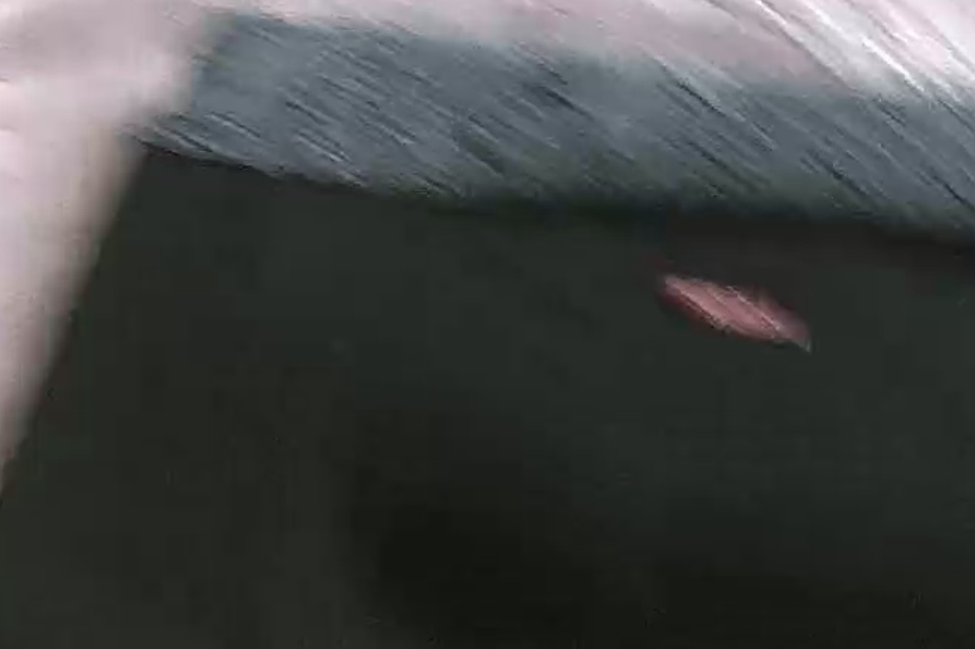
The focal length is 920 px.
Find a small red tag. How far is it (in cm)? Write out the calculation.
Location: (739, 312)
Edges: (664, 294), (808, 328)
Span in pixels = sqrt((808 - 664)^2 + (328 - 294)^2) = 148 px
Physical span: about 2.5 cm
Depth = focal length * physical span / span in pixels = 920 * 2.5 / 148 = 15.5 cm
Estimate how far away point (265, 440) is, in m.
0.146
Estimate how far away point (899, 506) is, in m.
0.137
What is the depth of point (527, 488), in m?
0.142
